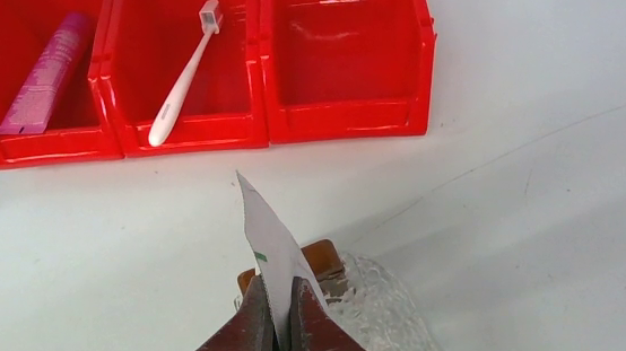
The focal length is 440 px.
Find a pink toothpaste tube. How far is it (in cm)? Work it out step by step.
Position in the image: (27, 116)
Opposite edges: (33, 70), (65, 86)
Size in pixels = sqrt((65 - 33)^2 + (86 - 70)^2) = 36 px
True size: about 3.1 cm
Depth = focal length * true size / size in pixels = 440 * 3.1 / 36 = 37.9 cm
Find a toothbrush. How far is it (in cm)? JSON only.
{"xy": [210, 15], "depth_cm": 40.5}
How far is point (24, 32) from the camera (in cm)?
40.1
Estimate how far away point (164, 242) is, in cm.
36.0
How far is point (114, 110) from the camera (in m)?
0.340
